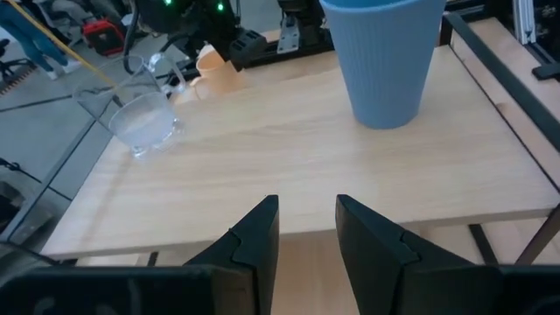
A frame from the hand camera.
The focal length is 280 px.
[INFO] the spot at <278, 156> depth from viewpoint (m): 0.254
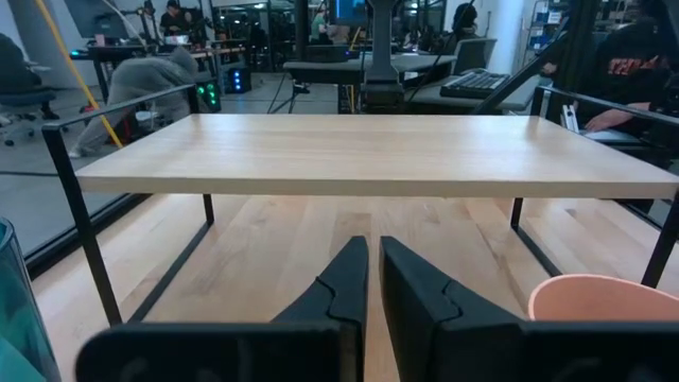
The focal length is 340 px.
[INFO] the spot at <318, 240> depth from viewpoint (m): 0.414
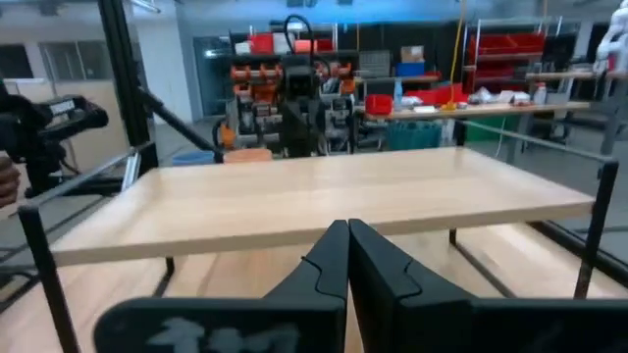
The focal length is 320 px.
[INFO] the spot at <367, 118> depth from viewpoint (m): 2.293
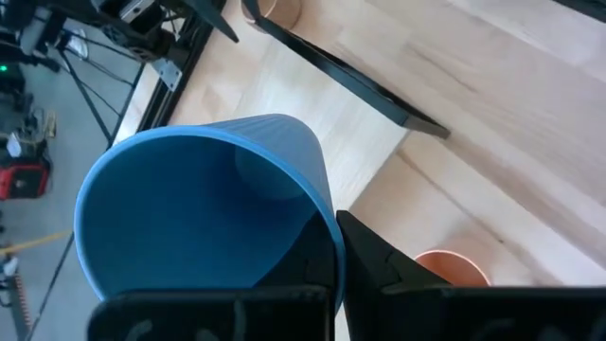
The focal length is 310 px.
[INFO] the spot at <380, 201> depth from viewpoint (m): 0.432
